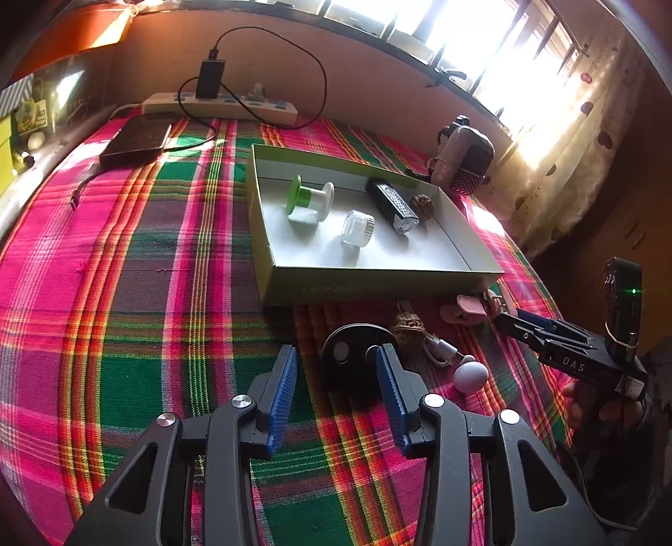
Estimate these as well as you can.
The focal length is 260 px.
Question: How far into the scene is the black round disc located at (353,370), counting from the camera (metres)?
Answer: 0.127 metres

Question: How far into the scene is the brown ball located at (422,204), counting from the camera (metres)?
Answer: 0.275 metres

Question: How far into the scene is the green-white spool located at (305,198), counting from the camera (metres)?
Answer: 0.193 metres

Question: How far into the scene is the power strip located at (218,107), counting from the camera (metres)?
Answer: 0.292 metres

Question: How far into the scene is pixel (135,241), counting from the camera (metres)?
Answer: 0.137 metres

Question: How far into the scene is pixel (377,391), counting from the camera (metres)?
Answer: 0.135 metres

